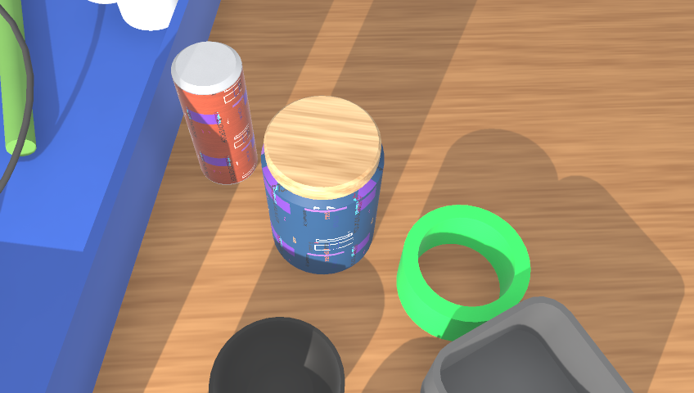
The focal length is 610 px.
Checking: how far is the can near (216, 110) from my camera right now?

about 46.5 cm

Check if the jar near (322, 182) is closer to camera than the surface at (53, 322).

yes

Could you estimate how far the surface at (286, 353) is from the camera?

about 47.5 cm

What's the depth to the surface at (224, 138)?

about 49.7 cm

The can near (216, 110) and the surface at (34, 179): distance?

about 20.9 cm

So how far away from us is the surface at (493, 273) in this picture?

about 52.4 cm

